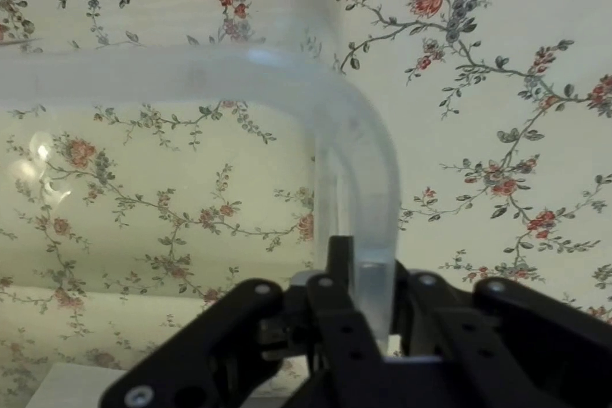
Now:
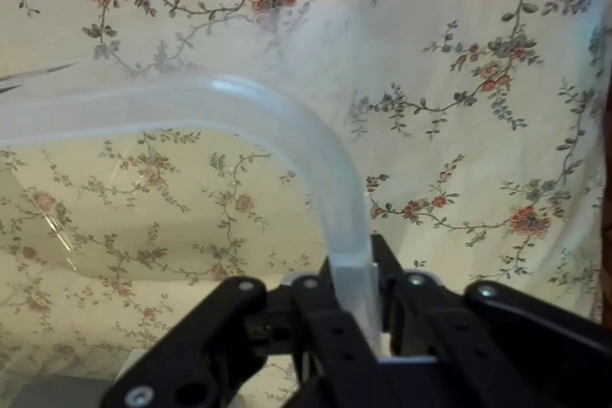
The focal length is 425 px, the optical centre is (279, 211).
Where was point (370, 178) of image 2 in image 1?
[544, 51]
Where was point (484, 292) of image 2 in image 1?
on the gripper
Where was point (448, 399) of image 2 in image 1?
on the gripper
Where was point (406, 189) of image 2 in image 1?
[599, 60]
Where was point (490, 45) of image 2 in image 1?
out of view
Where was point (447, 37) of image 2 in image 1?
out of view
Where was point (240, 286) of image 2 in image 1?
on the gripper
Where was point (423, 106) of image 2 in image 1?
out of view
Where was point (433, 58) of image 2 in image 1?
out of view
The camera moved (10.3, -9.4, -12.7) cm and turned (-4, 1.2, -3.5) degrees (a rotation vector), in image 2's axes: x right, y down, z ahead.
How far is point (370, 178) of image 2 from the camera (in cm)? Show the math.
In image 1: (544, 51)
Lens distortion: small
Without the rotation = (544, 51) rotated by (4, -1.2, 3.5) degrees = (549, 35)
Shift in x = 549 − 370 = 179 px
Pixels from centre = 549 − 279 = 270 px
Depth = (focal length × move right − pixels from centre × move ahead) ÷ shift = (425 × 10.3 − 270 × (-12.7)) ÷ 179 = (4377.5 − (-3429)) ÷ 179 = 7806.5 ÷ 179 = 43.6 cm
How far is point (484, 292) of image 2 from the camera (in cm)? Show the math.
In image 1: it moves with the camera, so can't triangulate
Depth ≈ 11.8 cm
